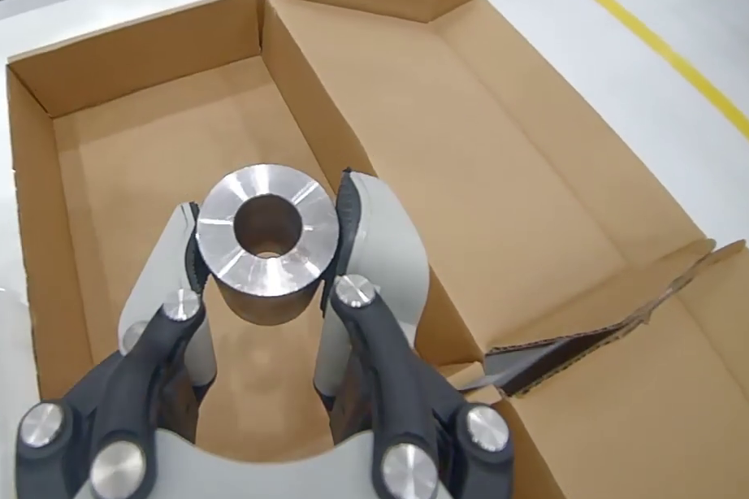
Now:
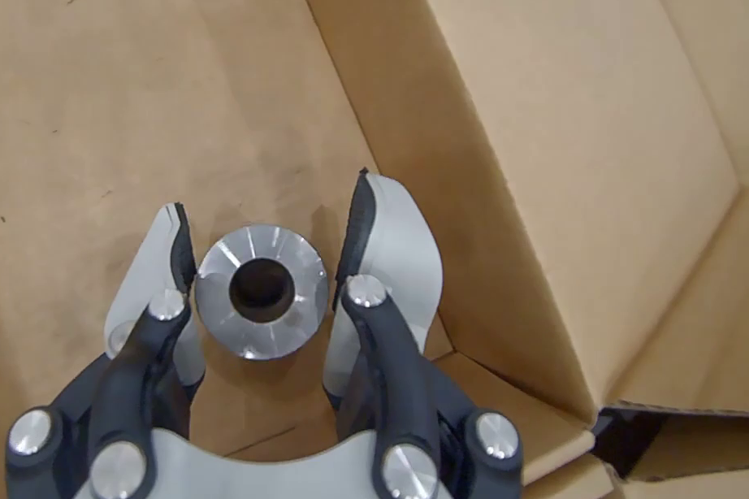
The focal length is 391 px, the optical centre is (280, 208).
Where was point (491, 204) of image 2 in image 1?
hidden
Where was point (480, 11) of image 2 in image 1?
[401, 172]
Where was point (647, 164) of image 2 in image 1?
[513, 242]
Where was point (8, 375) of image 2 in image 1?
hidden
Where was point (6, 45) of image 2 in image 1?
[162, 194]
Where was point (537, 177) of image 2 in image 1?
[434, 241]
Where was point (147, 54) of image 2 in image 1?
hidden
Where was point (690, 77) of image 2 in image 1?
[568, 200]
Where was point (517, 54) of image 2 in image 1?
[422, 189]
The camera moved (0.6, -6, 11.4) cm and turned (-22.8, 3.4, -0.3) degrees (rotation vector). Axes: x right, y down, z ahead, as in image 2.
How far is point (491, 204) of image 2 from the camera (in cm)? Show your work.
Same point in image 1: hidden, so can't triangulate
Estimated depth ~ 10.5 cm
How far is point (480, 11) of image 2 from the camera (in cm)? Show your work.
Same point in image 1: (401, 172)
Lens distortion: too large to triangulate
Estimated depth ~ 10.7 cm
